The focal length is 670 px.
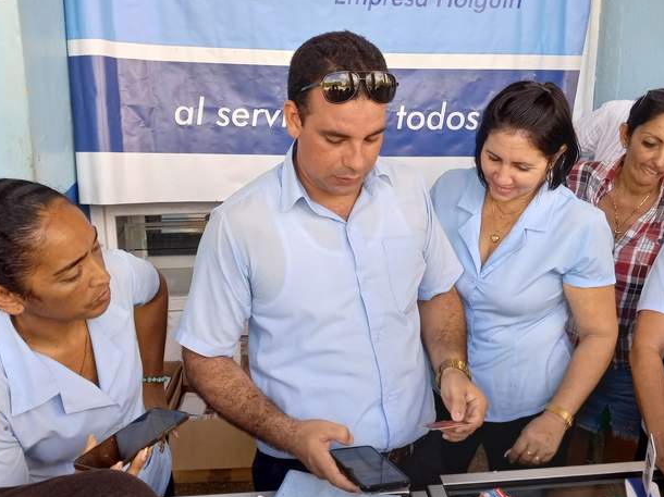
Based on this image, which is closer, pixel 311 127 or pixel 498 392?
pixel 311 127

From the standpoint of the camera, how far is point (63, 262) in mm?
1282

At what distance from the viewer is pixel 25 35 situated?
226cm

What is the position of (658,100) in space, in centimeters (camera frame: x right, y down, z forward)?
(97, -44, 195)

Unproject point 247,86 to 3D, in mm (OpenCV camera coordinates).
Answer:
(-370, -714, 2919)

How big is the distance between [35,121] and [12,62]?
0.21 metres

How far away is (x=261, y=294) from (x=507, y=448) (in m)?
0.85

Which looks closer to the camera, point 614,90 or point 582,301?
point 582,301

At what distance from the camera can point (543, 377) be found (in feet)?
5.66

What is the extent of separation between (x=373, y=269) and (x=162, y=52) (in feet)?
5.87

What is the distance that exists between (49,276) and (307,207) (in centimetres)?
53

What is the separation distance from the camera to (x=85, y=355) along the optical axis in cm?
145

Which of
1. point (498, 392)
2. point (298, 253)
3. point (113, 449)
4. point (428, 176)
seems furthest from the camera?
point (428, 176)

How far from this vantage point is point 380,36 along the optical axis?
295 centimetres

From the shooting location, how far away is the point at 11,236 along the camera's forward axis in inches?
48.6

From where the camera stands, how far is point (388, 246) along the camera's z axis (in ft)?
4.90

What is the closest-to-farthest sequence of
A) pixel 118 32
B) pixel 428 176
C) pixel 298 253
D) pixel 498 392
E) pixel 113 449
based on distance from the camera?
pixel 113 449
pixel 298 253
pixel 498 392
pixel 118 32
pixel 428 176

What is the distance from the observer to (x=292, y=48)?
2902 millimetres

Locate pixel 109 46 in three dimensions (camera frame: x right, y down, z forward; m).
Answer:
(-0.92, -0.83, 2.74)

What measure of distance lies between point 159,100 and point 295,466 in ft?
6.14

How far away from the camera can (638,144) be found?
1.97 m

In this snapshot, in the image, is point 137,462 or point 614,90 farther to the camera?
point 614,90

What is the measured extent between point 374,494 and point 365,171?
25.1 inches
